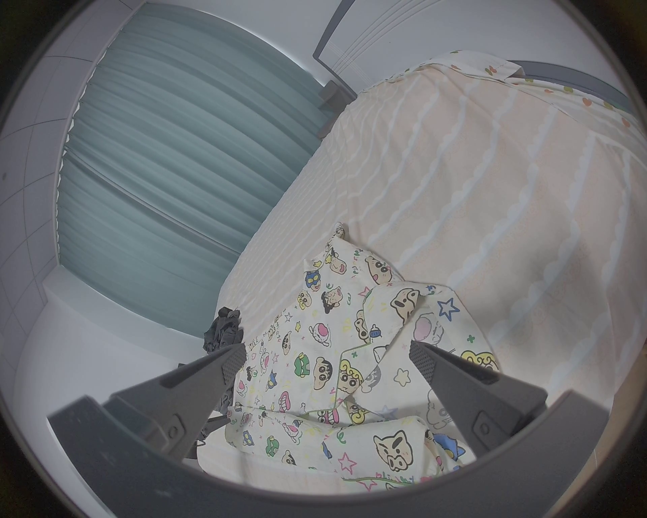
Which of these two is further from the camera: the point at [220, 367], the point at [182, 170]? the point at [182, 170]
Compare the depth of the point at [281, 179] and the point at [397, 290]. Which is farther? the point at [281, 179]
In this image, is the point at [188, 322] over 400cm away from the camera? no
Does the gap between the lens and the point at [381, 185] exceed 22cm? yes
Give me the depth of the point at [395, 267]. 25.4cm
